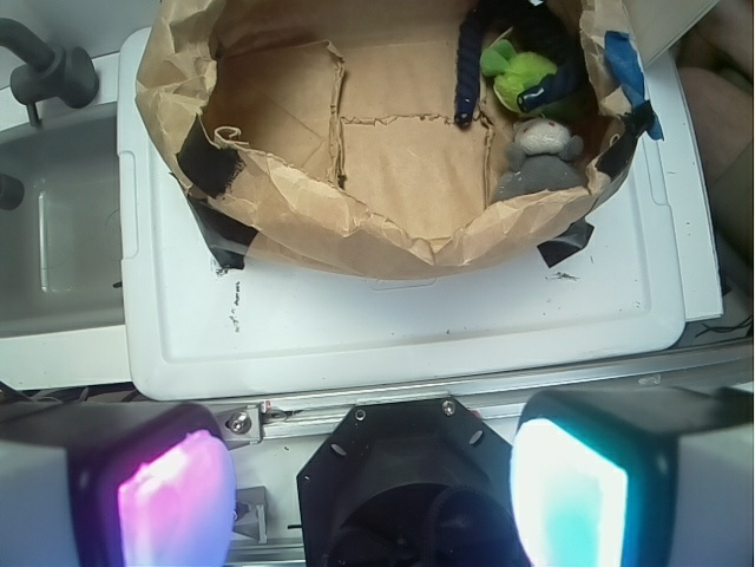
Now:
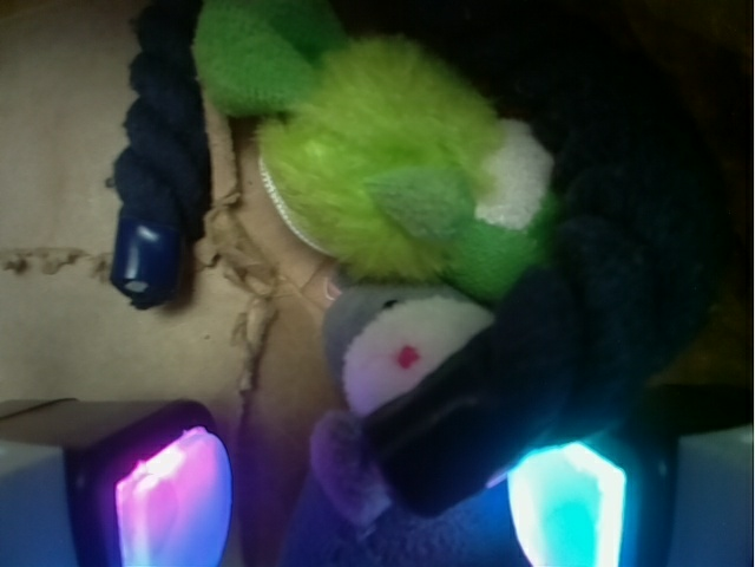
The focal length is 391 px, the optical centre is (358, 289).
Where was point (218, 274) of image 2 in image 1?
[478, 122]
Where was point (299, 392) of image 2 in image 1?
[501, 155]
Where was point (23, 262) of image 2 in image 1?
[423, 117]
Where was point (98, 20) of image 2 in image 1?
[440, 50]
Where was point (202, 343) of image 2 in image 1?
[472, 141]
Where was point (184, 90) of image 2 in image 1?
[476, 69]
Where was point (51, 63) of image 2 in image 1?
[427, 63]
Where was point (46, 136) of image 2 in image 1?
[428, 83]
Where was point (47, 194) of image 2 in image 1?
[429, 99]
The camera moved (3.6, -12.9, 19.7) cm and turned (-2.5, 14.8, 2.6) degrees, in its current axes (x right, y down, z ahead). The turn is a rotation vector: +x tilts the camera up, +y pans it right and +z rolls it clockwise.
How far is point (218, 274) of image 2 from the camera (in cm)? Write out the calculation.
In image 1: (478, 122)
Lens distortion: small
With the camera's turn undone = (478, 122) rotated by (2.5, -14.8, -2.6) degrees = (367, 106)
Shift in y = 106 - 274 = -168 px
Pixels from centre = 106 - 289 = -183 px
Depth = (focal length * move down - pixels from centre * move ahead) / shift = (391 * (-12.9) - (-183) * 19.7) / (-168) = (-5043.9 - (-3605.1)) / (-168) = -1438.8 / (-168) = 8.6 cm
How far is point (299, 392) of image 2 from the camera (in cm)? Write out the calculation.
In image 1: (501, 155)
Lens distortion: small
With the camera's turn undone = (501, 155) rotated by (2.5, -14.8, -2.6) degrees = (389, 140)
Shift in y = 140 - 392 = -252 px
Pixels from centre = 140 - 289 = -149 px
Depth = (focal length * move down - pixels from centre * move ahead) / shift = (391 * (-12.9) - (-149) * 19.7) / (-252) = (-5043.9 - (-2935.3)) / (-252) = -2108.6 / (-252) = 8.4 cm
